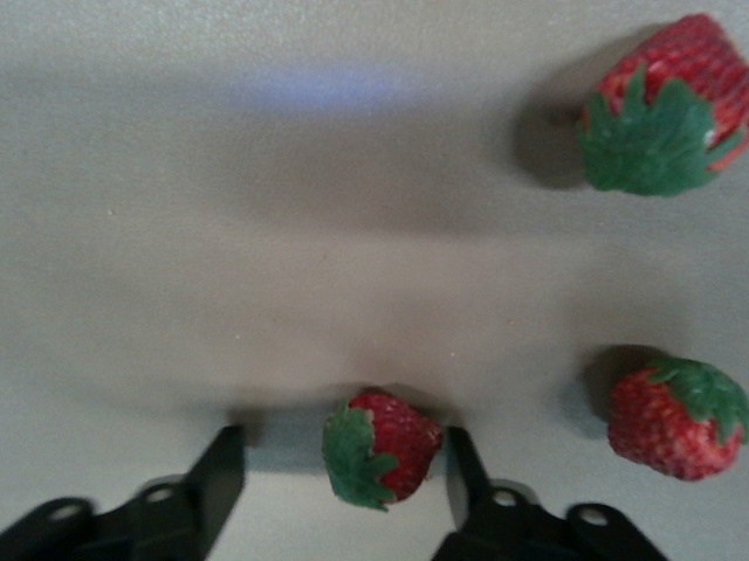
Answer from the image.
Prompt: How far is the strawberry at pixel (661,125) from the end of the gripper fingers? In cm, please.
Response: approx. 13.6 cm

